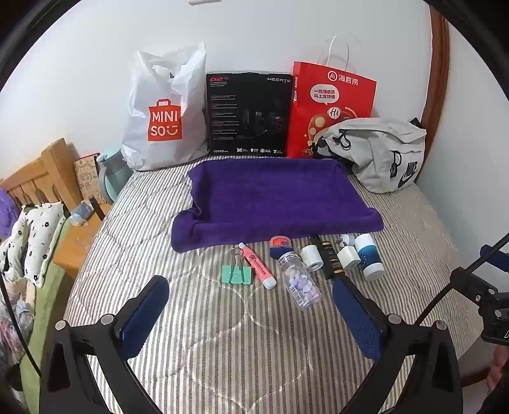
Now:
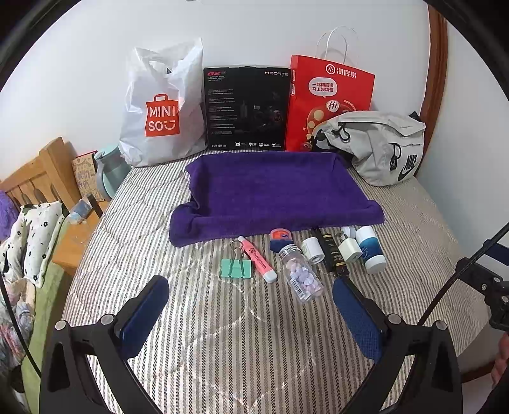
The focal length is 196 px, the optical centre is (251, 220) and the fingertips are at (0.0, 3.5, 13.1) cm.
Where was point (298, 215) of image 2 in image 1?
[298, 222]
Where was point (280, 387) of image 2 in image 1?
[277, 390]
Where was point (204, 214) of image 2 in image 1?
[205, 220]
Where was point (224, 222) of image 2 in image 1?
[225, 229]
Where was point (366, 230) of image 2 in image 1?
[365, 238]
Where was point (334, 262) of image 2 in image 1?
[333, 270]
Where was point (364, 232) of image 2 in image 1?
[363, 239]
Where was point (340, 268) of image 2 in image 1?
[338, 275]
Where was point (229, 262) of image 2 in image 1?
[229, 268]
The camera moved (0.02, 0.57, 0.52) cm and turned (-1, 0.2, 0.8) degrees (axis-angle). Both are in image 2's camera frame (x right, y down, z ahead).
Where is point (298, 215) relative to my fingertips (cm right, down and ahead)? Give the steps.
Same point in image 1: (298, 222)
Lens distortion: small
Without the rotation = (298, 222) rotated by (1, -0.2, -0.8) degrees = (297, 218)
Parallax in y = 218 − 215 = 3 px, too small to triangulate
Depth by eye ≈ 30.2 cm
Right of the camera ≈ 7.4 cm
Down from the camera ≈ -0.9 cm
From the fingertips = (right, down, depth) − fingertips = (7.4, -0.9, 30.2) − (0.0, 3.5, 13.1) = (7.4, -4.4, 17.1) cm
Would the fingertips close on that exact spot? no
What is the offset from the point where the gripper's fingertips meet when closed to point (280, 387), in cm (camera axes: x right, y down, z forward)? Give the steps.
Same point in image 1: (277, 390)
Lens distortion: too large to triangulate
Depth by eye ≈ 16.3 cm
Right of the camera ≈ 3.3 cm
Down from the camera ≈ 19.2 cm
From the fingertips = (right, down, depth) − fingertips = (3.3, 19.2, 16.3) − (0.0, 3.5, 13.1) = (3.3, 15.7, 3.2) cm
Would the fingertips close on that exact spot? no
